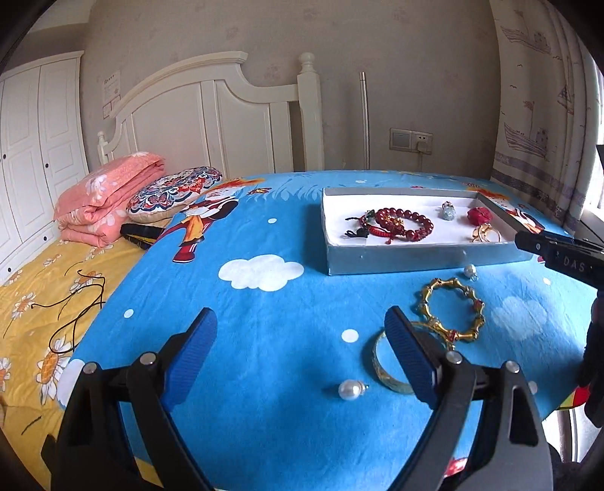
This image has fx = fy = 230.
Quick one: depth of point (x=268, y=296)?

approx. 204 mm

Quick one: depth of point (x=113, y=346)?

approx. 148 mm

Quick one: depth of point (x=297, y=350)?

approx. 154 mm

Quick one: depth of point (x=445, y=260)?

approx. 204 mm

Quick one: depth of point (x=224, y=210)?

approx. 382 mm

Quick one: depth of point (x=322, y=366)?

approx. 141 mm

